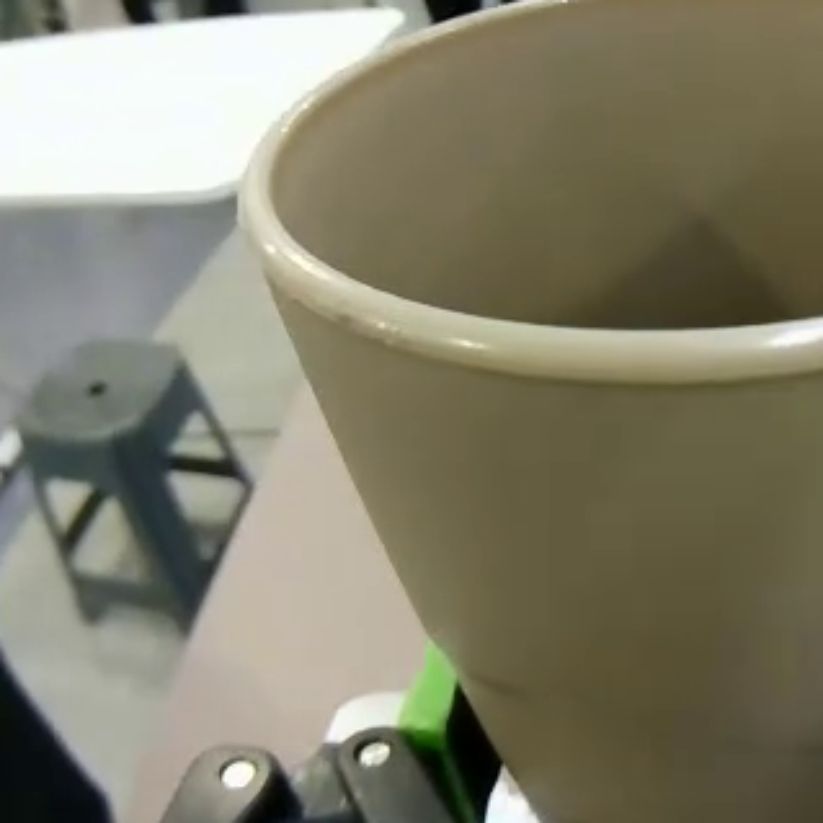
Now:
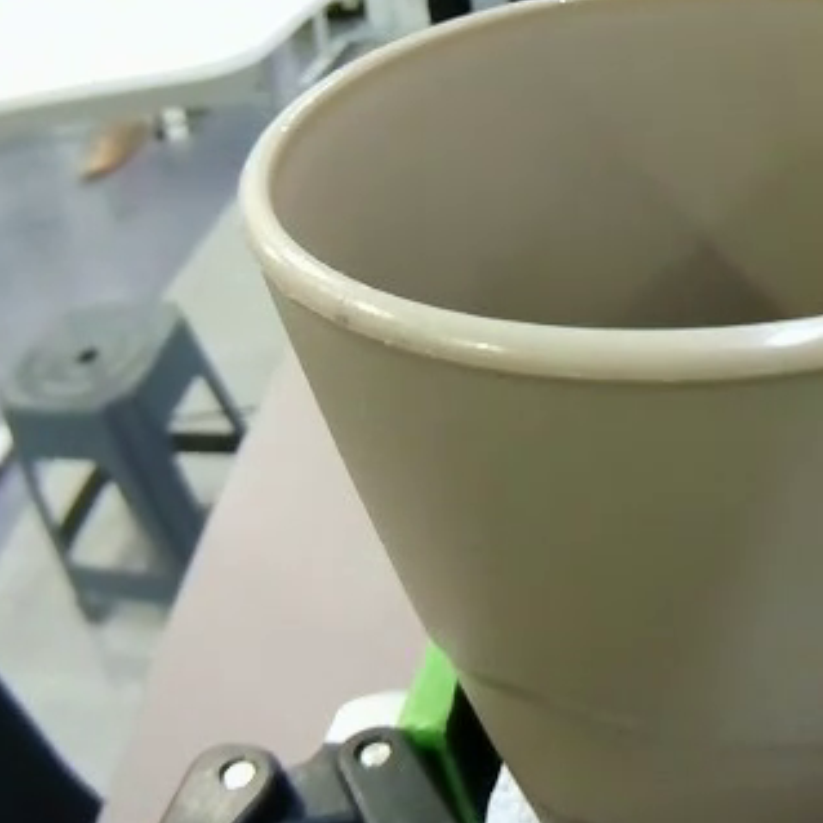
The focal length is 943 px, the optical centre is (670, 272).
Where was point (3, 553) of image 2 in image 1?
[10, 550]
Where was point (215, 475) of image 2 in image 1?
[206, 495]
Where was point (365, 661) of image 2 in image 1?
[285, 738]
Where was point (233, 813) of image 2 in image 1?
on the gripper
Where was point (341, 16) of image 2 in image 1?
hidden
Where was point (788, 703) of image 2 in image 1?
on the gripper
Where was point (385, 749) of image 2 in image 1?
on the gripper
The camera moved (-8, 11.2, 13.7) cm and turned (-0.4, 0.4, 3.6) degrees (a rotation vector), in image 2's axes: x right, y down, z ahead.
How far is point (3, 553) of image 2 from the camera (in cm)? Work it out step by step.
In image 1: (10, 550)
Lens distortion: too large to triangulate
Depth by eye ≈ 124.1 cm
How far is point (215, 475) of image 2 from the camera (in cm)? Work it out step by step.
In image 1: (206, 495)
Lens distortion: too large to triangulate
Depth by eye ≈ 138.4 cm
